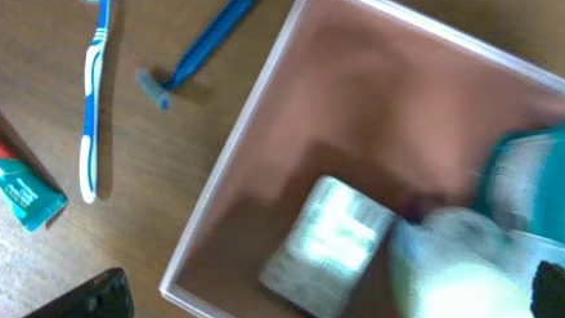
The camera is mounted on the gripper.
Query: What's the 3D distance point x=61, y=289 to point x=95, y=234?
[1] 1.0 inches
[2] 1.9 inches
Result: 2
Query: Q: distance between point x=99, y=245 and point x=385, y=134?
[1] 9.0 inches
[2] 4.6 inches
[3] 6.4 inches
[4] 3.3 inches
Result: 1
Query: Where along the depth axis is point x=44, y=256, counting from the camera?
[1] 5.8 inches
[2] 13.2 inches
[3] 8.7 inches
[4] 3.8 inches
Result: 2
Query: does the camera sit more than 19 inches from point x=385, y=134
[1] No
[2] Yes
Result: 1
